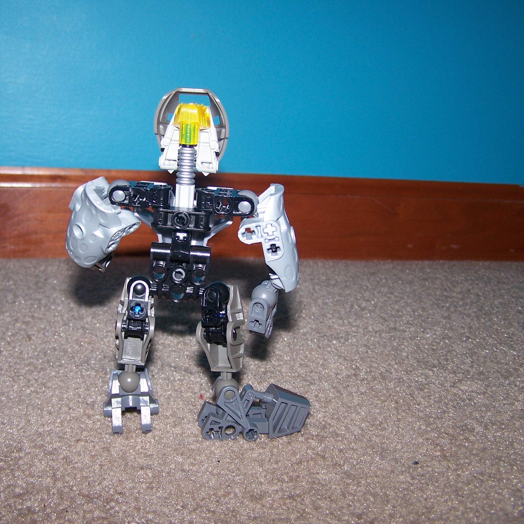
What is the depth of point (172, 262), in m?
0.287
